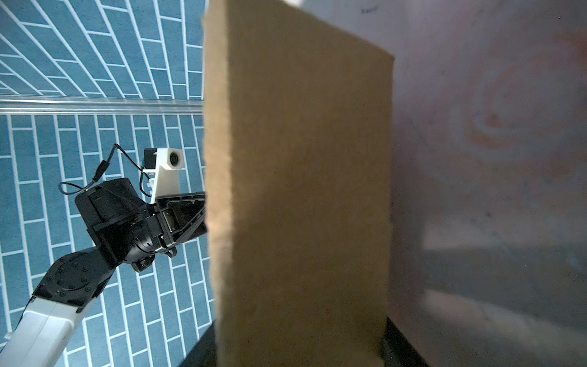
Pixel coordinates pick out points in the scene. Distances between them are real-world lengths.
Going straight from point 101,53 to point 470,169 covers 65.6cm.
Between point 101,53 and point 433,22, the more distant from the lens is point 101,53.
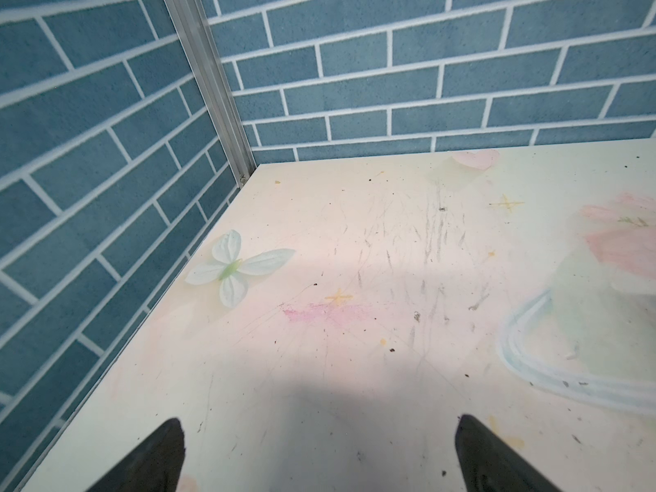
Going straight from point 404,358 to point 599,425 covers 10.6cm.
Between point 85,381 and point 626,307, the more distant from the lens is point 85,381.
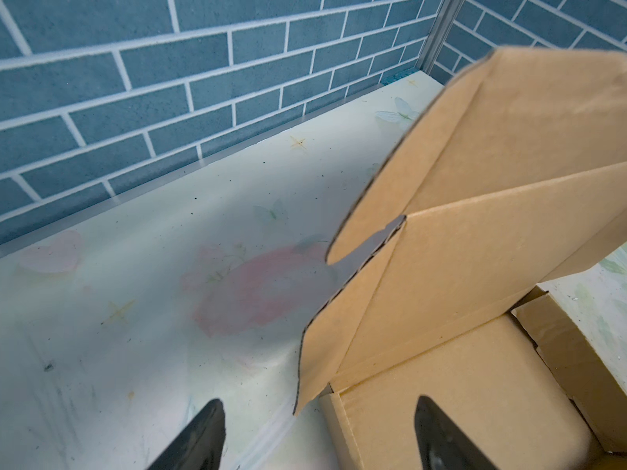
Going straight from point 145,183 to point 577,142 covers 42.3cm.
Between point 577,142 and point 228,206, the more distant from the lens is point 228,206.
